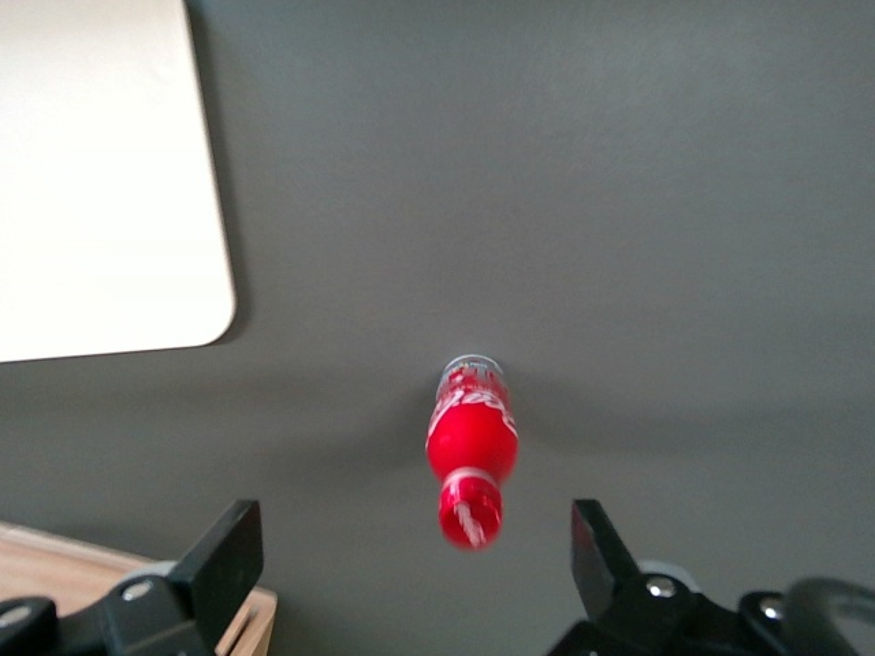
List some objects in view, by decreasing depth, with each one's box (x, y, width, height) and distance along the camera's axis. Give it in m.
- white board: [0, 0, 235, 362]; 0.374 m
- red bottle: [427, 355, 91, 194]; 0.246 m

